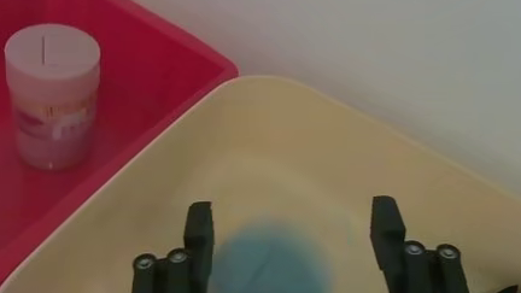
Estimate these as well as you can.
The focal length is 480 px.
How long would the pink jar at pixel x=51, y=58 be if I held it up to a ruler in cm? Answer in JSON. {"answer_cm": 8.7}
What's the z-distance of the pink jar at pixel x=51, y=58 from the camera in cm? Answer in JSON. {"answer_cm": 25.3}
